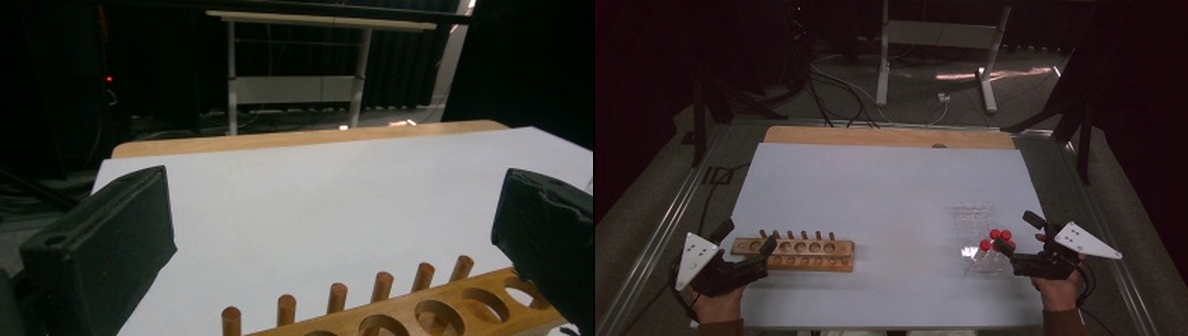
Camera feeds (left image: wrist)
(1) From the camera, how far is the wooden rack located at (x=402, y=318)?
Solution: ~0.157 m
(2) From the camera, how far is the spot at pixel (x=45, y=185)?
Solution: ~1.303 m
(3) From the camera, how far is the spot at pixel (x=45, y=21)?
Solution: ~1.096 m
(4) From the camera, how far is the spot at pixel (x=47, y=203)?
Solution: ~1.378 m
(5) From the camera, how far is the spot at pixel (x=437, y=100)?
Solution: ~2.774 m
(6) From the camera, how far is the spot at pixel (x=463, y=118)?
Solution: ~1.591 m
